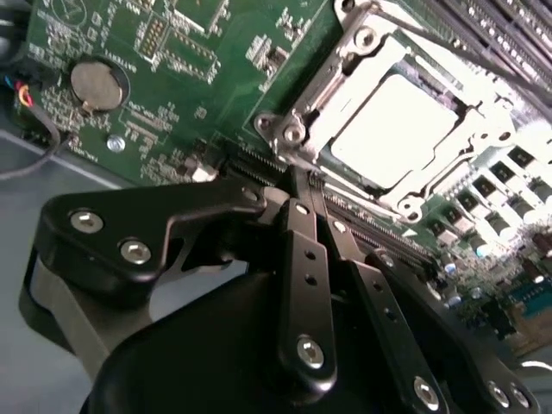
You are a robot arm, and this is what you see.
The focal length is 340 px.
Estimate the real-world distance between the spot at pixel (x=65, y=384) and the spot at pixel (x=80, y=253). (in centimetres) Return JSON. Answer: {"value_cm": 25.2}
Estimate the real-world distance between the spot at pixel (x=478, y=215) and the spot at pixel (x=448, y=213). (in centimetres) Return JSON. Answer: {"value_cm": 1.4}
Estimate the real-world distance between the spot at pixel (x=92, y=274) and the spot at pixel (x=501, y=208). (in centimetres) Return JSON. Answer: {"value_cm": 19.4}
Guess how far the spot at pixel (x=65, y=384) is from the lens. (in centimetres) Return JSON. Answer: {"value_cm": 25.1}
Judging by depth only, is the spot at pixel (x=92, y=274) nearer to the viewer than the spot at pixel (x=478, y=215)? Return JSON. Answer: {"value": true}
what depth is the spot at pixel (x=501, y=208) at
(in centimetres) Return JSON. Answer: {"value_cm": 18.0}
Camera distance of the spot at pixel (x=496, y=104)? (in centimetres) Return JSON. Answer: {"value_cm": 14.4}
